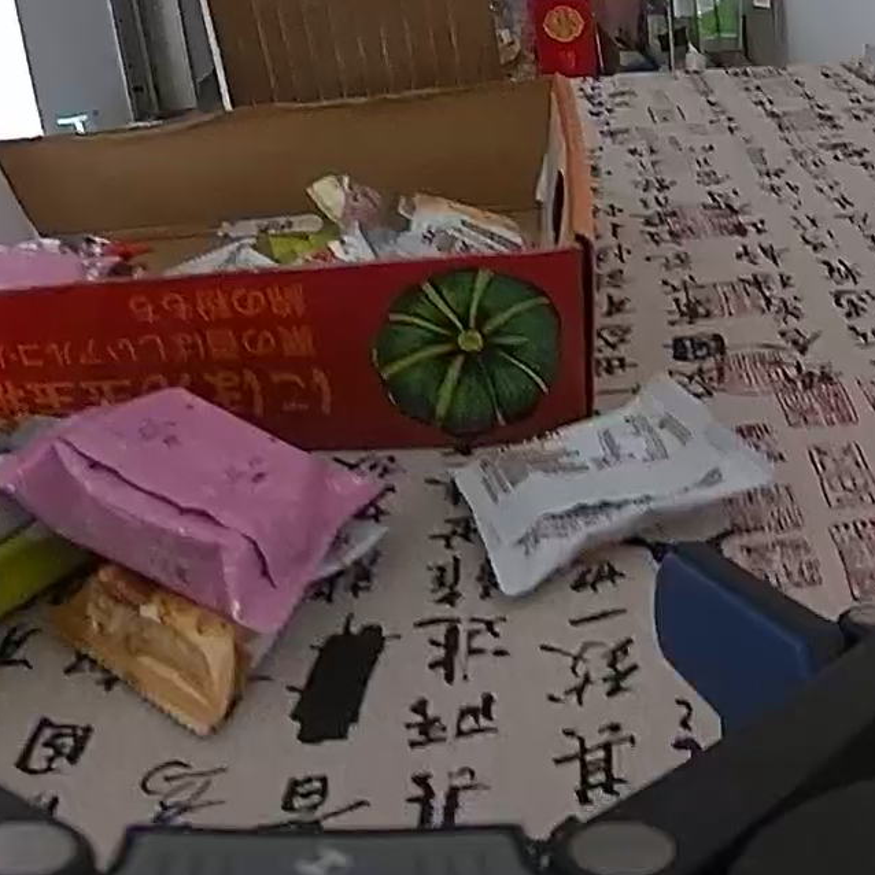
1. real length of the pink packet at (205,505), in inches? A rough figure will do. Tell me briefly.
Somewhere around 3 inches.
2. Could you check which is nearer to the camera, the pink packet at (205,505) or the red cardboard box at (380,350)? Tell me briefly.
The pink packet is the nearer one.
